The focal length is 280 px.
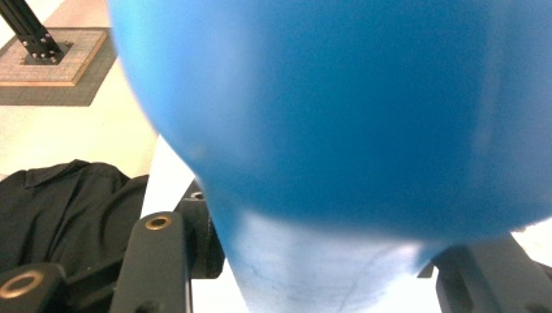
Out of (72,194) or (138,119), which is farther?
(138,119)

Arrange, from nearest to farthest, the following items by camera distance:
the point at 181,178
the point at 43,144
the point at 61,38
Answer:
the point at 181,178
the point at 43,144
the point at 61,38

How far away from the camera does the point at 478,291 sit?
5.7 cm

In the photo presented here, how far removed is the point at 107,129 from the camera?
1.102m

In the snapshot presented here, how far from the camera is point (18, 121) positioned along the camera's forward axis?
112.9cm

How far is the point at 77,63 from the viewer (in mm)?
1314

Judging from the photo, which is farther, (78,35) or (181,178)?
(78,35)

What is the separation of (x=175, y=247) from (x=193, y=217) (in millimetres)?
16

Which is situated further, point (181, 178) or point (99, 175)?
point (99, 175)

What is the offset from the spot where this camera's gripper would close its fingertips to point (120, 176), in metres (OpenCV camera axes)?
(-0.204, 0.019, 0.241)

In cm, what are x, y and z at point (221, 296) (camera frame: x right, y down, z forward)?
(-2.9, 7.7, 15.5)

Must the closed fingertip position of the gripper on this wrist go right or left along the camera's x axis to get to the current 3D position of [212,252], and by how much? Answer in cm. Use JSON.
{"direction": "left", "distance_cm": 2.6}

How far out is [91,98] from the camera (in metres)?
1.208

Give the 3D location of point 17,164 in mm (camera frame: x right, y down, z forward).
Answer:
(-924, 32, 1007)

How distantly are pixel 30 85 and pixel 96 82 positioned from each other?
0.292m

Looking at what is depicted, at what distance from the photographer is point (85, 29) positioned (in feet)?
4.892

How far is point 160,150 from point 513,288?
0.694ft

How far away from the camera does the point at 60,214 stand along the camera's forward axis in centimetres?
29.0

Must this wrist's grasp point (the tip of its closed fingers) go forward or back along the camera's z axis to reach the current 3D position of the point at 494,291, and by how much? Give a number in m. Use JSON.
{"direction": "back", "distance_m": 0.059}

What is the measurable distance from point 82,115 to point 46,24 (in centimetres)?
81.7

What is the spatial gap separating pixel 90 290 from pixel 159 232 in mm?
20

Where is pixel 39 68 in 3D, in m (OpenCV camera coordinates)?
(-1.088, -0.404, 1.296)

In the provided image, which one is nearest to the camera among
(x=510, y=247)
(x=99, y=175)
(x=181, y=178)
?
(x=510, y=247)

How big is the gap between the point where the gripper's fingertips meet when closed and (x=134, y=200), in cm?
26.6

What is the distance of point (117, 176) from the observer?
0.350 m

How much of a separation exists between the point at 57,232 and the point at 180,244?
0.972ft

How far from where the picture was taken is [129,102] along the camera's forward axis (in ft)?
3.909
